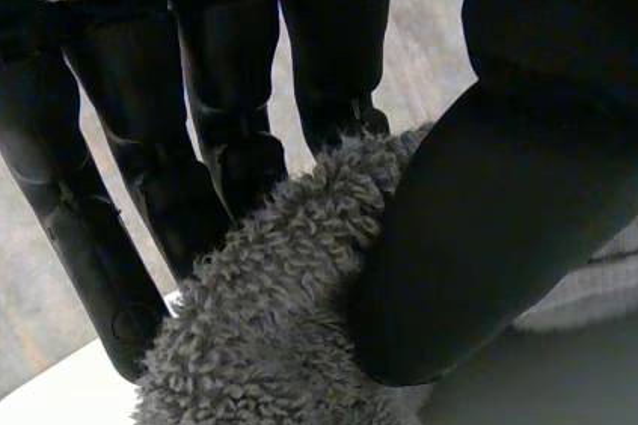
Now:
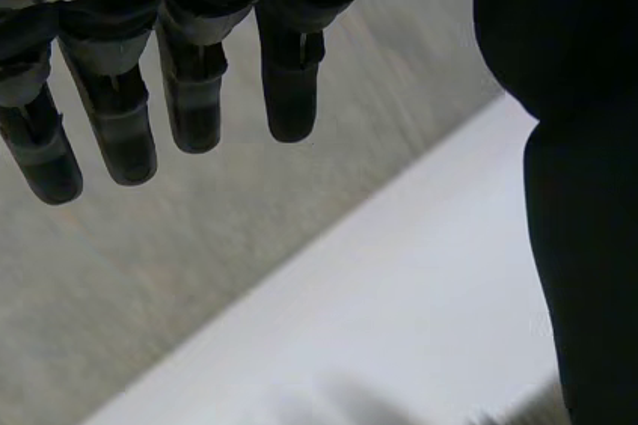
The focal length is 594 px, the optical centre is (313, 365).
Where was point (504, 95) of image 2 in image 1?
hidden
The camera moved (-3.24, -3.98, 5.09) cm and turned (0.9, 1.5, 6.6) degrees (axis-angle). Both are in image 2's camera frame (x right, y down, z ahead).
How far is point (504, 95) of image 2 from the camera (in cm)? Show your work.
In image 1: hidden, so can't triangulate
Depth by eye: about 59.0 cm
